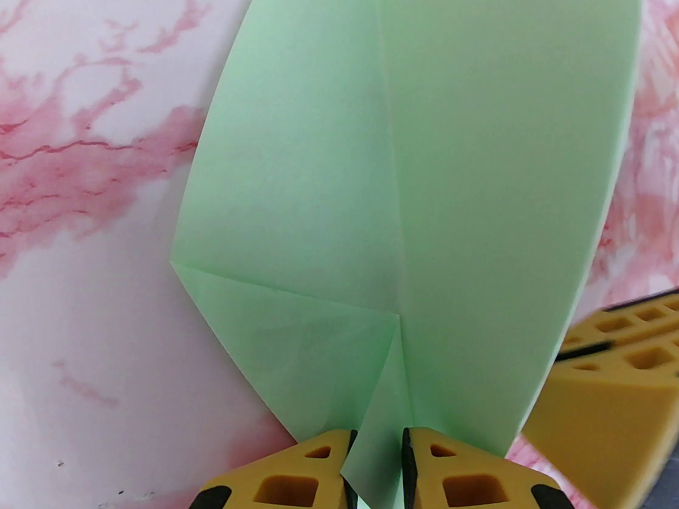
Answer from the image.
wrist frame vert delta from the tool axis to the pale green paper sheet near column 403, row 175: 0.053m up
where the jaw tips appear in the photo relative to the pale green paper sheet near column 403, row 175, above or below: below
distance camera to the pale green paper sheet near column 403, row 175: 0.095m
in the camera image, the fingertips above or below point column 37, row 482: above
